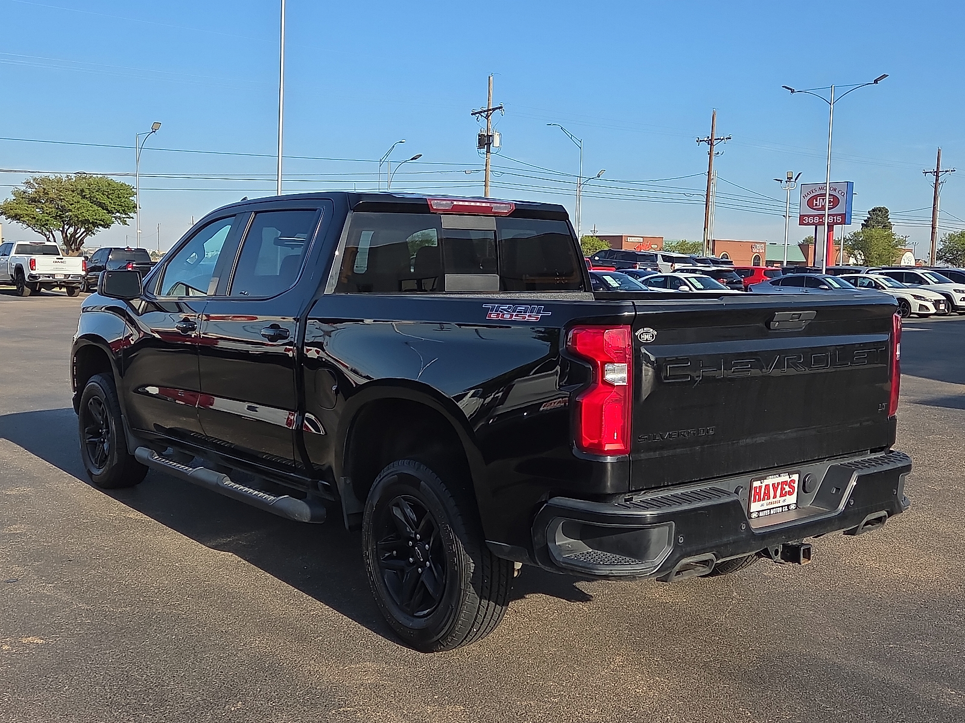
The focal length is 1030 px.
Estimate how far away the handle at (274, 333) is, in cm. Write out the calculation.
Endpoints: (260, 335), (288, 329)
Real span ≈ 13.7 cm
Span in pixels = √((288 - 260)² + (335 - 329)²) = 29 px
Distance from the camera = focal length · real span / span in pixels = 1030 · 13.7 / 29 = 486.6 cm
